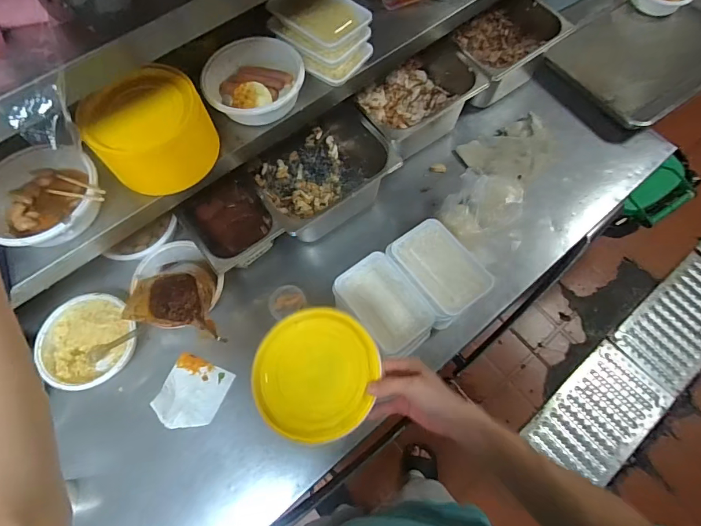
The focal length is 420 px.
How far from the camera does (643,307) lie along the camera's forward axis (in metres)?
1.732

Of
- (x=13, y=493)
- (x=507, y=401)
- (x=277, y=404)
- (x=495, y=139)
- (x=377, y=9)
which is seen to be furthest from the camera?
(x=507, y=401)

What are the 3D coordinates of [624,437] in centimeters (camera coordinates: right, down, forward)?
(100.6, 63.6, 153.5)

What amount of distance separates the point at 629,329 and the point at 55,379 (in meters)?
1.907

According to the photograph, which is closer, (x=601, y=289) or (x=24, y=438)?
(x=24, y=438)

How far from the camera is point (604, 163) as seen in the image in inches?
39.05

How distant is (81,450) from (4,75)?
0.626 m

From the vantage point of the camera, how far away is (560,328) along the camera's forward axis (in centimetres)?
162.5

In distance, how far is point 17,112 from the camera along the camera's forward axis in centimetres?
44.1

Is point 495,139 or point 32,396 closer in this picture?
point 32,396

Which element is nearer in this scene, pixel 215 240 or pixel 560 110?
pixel 215 240

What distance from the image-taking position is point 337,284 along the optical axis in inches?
29.49

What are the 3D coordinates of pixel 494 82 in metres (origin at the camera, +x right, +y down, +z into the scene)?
(0.327, -0.411, 0.940)

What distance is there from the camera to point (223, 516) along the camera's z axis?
2.368ft

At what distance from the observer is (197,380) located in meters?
0.799

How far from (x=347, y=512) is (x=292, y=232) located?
3.175 ft

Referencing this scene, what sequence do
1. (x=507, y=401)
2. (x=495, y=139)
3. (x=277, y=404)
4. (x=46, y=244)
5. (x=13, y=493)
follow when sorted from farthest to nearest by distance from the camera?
(x=507, y=401)
(x=495, y=139)
(x=46, y=244)
(x=277, y=404)
(x=13, y=493)

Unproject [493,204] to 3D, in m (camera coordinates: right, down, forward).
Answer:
(0.281, -0.116, 0.817)

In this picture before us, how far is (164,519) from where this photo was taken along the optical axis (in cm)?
72.2

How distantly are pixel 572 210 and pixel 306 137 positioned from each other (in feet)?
2.072

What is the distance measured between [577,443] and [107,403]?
4.984 feet

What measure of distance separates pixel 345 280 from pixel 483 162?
0.457 m

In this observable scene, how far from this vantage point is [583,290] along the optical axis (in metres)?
1.672
